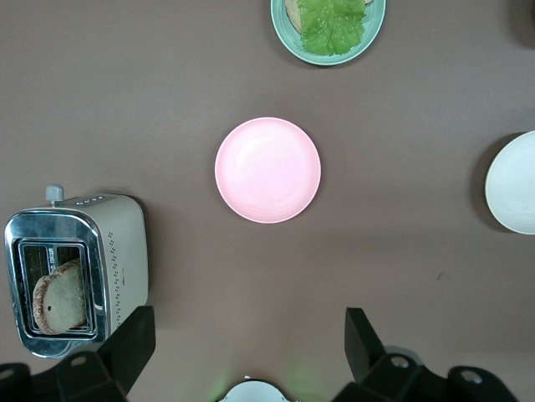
### Determine whether the pink plate located at (268,169) is narrower than 38 cm.
yes

### How far apart are the blue plate located at (290,38) and the pink plate located at (268,169) in real space, point to point in cm?
about 24.1 cm

